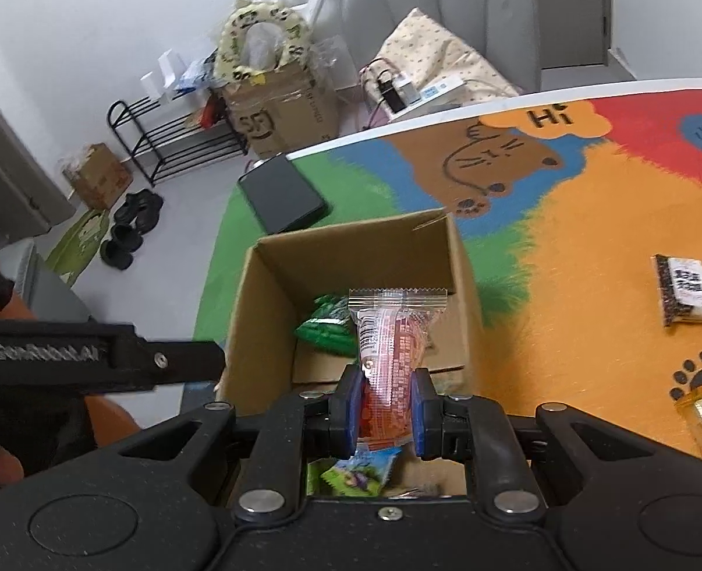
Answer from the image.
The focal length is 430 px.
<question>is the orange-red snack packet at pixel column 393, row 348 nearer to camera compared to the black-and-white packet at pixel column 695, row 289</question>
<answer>Yep.</answer>
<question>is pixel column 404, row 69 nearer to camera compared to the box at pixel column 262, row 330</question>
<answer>Nope.</answer>
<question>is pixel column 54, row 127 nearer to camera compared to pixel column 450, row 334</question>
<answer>Nope.</answer>
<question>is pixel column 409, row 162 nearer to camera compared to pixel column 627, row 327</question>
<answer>Nope.</answer>
